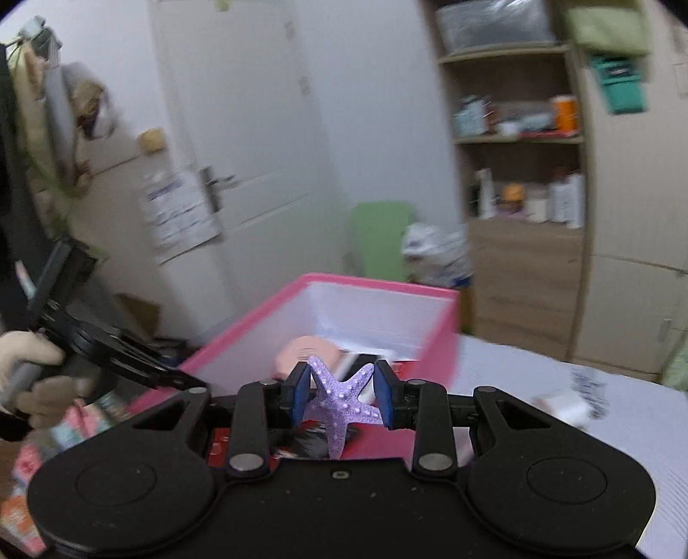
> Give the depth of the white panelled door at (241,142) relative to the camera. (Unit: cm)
132.7
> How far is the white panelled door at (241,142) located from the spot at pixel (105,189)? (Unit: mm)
666
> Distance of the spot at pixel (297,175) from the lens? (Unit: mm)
1610
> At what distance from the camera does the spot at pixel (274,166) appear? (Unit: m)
1.492
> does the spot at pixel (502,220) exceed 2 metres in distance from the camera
no
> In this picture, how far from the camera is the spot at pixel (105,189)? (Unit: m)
0.923
